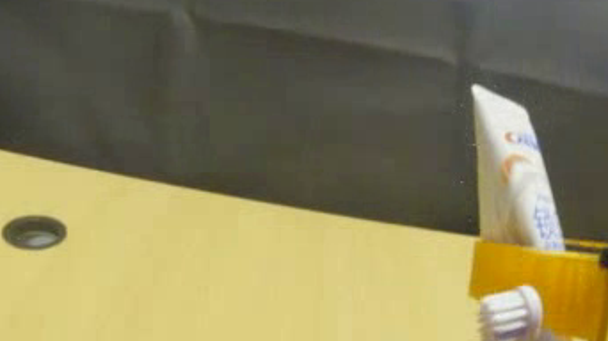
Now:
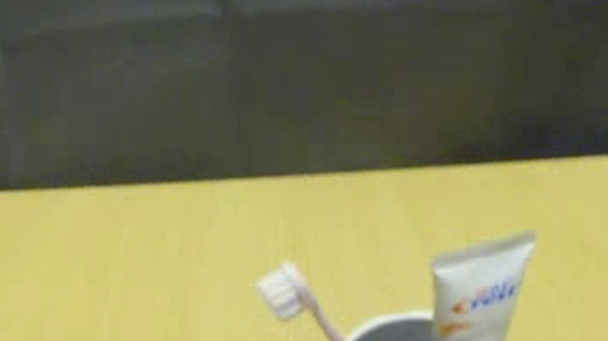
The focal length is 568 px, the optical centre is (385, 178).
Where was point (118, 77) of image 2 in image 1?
[325, 94]
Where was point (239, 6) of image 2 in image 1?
[474, 58]
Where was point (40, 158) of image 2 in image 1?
[197, 156]
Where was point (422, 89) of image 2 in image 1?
[604, 174]
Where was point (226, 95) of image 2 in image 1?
[431, 139]
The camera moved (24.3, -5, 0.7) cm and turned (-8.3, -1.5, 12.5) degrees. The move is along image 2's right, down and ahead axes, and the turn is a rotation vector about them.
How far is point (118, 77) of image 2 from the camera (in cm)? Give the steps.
In image 1: (325, 94)
Lens distortion: too large to triangulate
Depth by eye: about 63.9 cm
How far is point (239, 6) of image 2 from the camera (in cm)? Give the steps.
In image 1: (474, 58)
Lens distortion: too large to triangulate
Depth by eye: about 61.5 cm
